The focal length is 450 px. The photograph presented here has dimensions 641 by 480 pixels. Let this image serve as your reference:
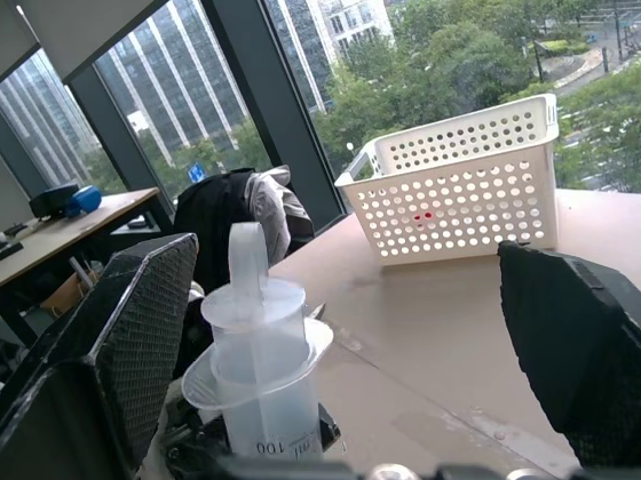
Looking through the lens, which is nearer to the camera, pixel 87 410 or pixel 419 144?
pixel 87 410

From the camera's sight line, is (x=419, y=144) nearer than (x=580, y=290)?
No

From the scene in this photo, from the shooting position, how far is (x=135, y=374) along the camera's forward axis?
0.069m

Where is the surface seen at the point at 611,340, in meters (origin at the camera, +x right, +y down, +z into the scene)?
(0.042, 0.015, 0.069)

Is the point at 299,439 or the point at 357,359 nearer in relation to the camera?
the point at 299,439

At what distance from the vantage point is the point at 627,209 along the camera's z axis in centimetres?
48.8

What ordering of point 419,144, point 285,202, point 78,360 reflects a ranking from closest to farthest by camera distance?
point 78,360
point 419,144
point 285,202

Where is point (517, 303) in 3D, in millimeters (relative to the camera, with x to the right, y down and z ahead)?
(40, 13, 95)

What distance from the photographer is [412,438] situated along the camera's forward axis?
0.372 metres

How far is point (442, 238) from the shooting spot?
0.531 m

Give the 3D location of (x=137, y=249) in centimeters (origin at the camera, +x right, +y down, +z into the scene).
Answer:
(-3.4, 0.2, 8.5)

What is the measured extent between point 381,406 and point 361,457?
0.051 meters

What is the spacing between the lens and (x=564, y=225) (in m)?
0.512

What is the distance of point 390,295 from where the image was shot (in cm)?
54.6

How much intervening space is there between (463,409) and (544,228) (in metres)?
0.208

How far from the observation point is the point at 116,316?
0.212 ft

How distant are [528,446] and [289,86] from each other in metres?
1.379

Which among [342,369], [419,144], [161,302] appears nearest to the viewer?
[161,302]

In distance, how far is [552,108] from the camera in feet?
1.623

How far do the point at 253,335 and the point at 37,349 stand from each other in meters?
0.097

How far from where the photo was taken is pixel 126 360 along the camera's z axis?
6.7 cm

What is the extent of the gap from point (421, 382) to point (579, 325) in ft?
1.190

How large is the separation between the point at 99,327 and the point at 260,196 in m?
1.073
